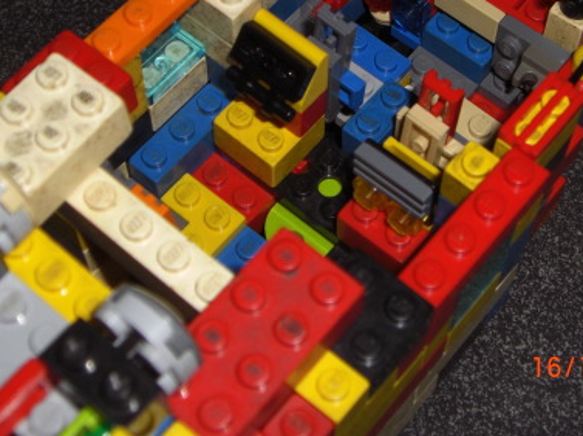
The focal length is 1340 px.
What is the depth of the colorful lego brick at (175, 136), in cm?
27.1
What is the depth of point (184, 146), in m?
0.267
